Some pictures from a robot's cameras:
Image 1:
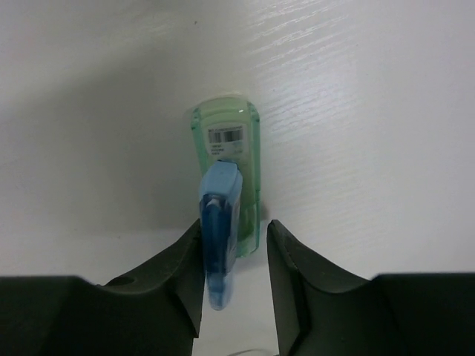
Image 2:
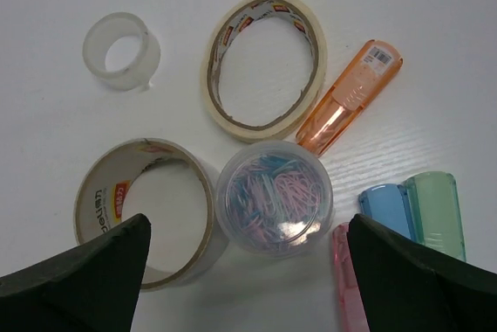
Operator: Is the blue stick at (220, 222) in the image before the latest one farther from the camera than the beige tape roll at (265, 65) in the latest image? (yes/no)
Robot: No
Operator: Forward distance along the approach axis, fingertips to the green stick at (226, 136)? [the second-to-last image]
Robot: 0.2 inches
